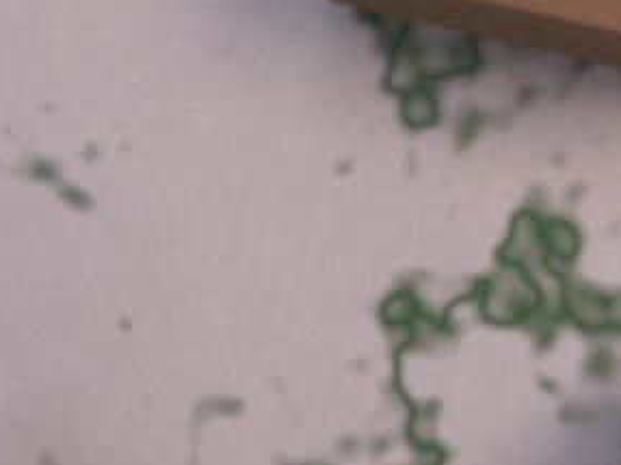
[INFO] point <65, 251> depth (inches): 6
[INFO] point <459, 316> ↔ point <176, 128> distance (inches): 2
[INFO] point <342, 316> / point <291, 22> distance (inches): 2
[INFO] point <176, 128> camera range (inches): 6
